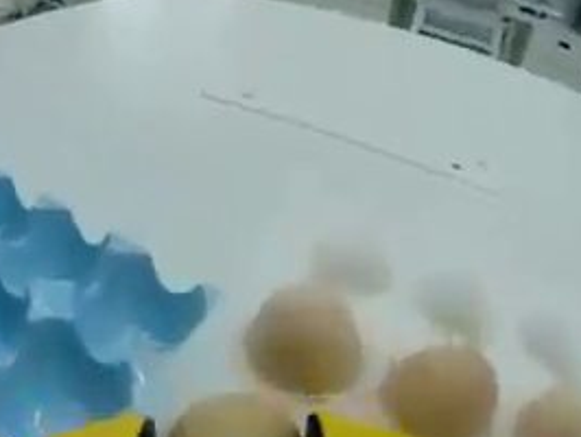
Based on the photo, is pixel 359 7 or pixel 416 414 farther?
pixel 359 7

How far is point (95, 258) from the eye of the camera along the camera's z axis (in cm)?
18.9

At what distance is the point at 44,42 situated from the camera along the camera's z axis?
51.7 centimetres

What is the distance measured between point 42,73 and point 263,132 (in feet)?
0.865

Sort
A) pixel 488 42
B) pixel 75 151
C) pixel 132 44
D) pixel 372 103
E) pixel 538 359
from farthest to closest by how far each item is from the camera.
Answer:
pixel 488 42
pixel 132 44
pixel 372 103
pixel 75 151
pixel 538 359

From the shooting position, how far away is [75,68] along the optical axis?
445mm

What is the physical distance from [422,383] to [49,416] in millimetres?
124

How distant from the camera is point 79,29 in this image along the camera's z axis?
588mm

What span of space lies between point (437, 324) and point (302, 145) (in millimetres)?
215

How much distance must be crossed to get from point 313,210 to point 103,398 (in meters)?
0.185

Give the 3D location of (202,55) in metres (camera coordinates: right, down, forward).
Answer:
(-0.104, -0.197, 0.523)

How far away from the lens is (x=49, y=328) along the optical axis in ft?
0.469

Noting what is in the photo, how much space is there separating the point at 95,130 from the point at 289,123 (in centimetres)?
16.7

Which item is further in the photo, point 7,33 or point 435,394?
point 7,33

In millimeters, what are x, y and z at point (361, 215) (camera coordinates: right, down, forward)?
(46, -2, 296)

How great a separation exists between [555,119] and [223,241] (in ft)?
1.831

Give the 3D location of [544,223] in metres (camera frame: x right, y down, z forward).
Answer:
(0.205, 0.006, 0.327)

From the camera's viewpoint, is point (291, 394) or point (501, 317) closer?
point (291, 394)

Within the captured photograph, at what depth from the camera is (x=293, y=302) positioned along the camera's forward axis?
15.2cm

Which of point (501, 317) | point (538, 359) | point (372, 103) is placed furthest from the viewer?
point (372, 103)

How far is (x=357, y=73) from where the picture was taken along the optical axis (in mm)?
553

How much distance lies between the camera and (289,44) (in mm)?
622

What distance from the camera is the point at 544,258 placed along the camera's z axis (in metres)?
0.290
